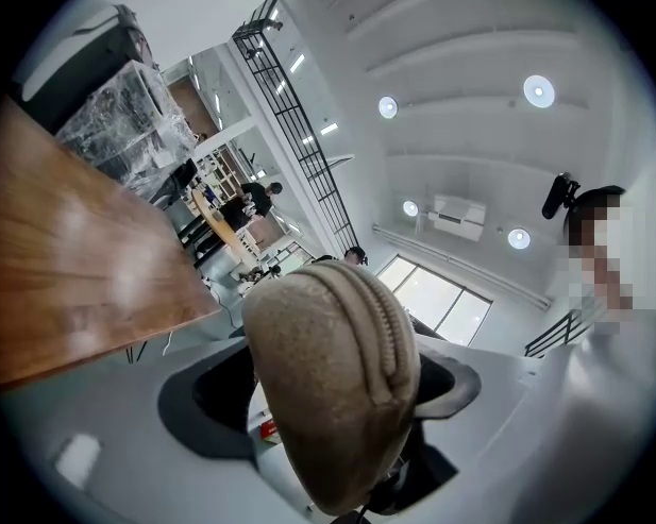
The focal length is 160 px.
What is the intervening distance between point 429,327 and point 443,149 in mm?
4714

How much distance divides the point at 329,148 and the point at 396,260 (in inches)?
187.11

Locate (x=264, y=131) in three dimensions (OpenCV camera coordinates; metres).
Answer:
(-1.396, -2.857, 2.806)

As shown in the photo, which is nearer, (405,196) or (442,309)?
(442,309)

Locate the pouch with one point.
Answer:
(332,385)

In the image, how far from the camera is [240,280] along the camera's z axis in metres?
3.096

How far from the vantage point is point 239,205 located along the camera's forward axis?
6.667 ft

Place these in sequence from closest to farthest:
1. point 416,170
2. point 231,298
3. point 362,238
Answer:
point 231,298 < point 416,170 < point 362,238

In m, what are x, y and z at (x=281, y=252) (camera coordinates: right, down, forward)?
(-2.040, -0.418, 6.864)

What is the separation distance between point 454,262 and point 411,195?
260.9cm

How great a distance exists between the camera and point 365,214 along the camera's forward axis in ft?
18.714

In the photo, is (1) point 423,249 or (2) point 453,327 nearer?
(2) point 453,327

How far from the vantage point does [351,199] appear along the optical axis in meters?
5.179

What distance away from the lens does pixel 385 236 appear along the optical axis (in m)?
5.779

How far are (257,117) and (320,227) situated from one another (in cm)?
319.4

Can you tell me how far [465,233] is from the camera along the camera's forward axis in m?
3.571

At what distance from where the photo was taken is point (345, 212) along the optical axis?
16.141 ft

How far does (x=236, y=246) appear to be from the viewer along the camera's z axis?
6.044 ft
